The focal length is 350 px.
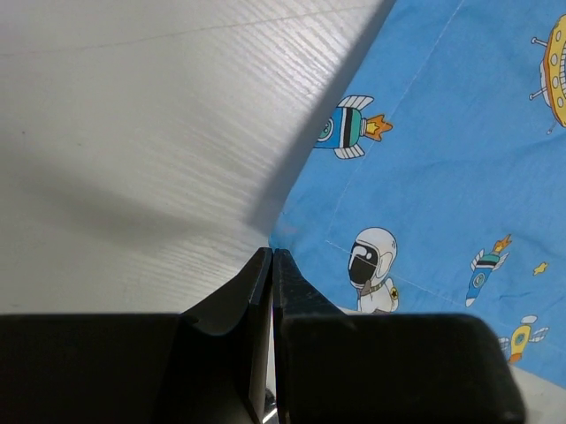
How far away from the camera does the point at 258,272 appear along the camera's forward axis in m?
0.112

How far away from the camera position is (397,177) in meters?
0.179

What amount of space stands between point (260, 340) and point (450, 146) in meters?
0.143

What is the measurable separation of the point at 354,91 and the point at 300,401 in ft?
0.482

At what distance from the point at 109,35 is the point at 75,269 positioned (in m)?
0.092

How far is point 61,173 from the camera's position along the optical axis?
0.129 meters

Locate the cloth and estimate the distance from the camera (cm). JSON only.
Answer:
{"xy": [424, 177], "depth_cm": 18.4}

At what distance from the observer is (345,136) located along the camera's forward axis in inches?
6.33

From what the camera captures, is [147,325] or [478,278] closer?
[147,325]

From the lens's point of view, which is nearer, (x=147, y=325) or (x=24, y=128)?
(x=147, y=325)

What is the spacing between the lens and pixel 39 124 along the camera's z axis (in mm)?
121

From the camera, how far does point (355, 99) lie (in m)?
0.156

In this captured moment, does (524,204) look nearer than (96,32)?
No

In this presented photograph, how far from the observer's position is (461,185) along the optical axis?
0.636ft

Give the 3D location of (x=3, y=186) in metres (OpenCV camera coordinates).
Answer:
(-0.102, -0.011, 0.124)

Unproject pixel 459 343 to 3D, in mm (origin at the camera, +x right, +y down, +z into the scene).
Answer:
(16, 12, 32)

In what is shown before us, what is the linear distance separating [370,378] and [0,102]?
14.4 centimetres

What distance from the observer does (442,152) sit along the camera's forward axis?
181 millimetres
